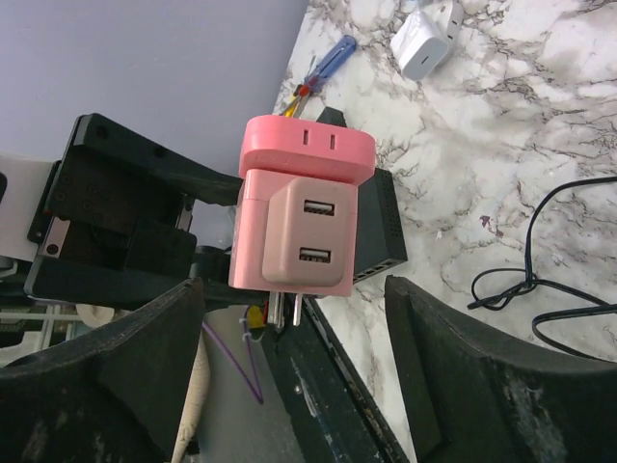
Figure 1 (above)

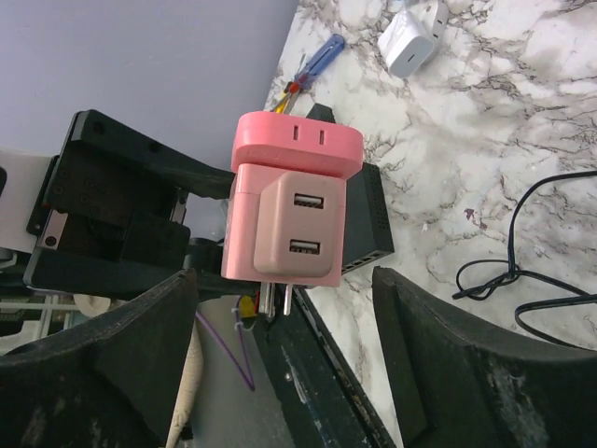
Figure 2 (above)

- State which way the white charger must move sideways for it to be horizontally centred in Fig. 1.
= left
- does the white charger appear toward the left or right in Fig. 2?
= right
